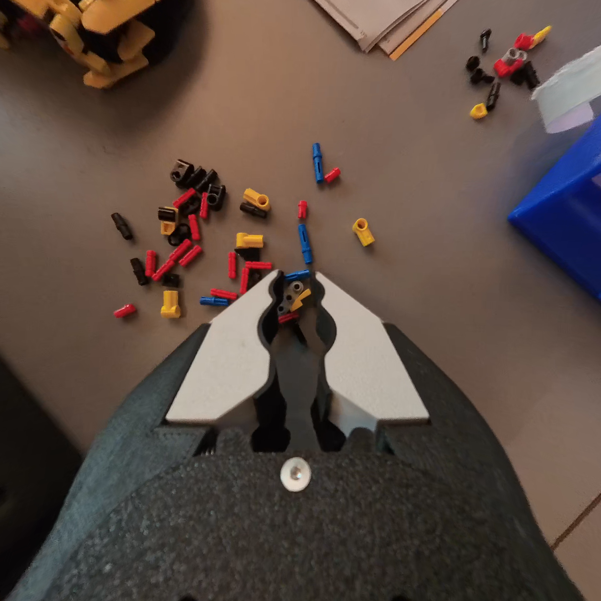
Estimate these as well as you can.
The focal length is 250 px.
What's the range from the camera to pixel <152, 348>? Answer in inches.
approx. 5.9 in

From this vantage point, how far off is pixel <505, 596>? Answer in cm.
approx. 3.6 cm

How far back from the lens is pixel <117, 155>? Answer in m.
approx. 0.155 m

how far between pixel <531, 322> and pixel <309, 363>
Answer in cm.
approx. 14.2 cm

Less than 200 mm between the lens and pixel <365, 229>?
yes

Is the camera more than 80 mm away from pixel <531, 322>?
yes

